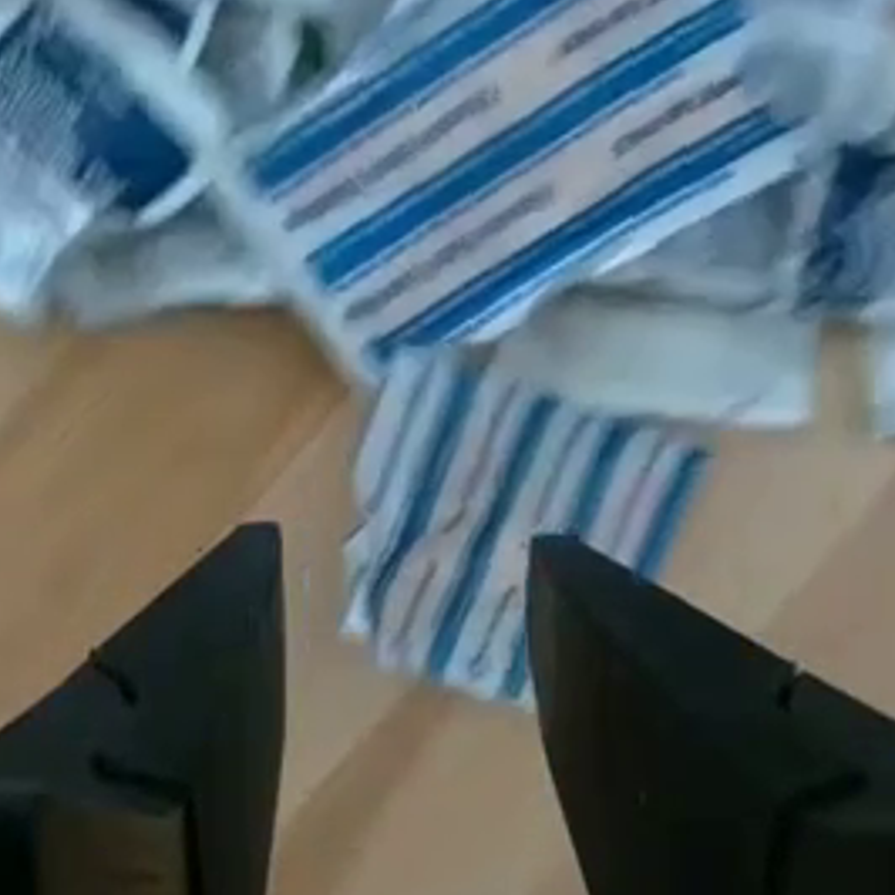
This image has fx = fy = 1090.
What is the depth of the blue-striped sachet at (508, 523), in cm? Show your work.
True size ≈ 6.1 cm
Opposite edges: (456, 687), (550, 395)
Apparent size = √((550 − 456)² + (687 − 395)²) = 307 px
Depth = focal length × true size ÷ apparent size = 1090 × 6.1 ÷ 307 = 21.7 cm
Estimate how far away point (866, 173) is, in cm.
20.5
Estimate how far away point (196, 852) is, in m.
0.063
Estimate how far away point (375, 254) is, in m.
0.191
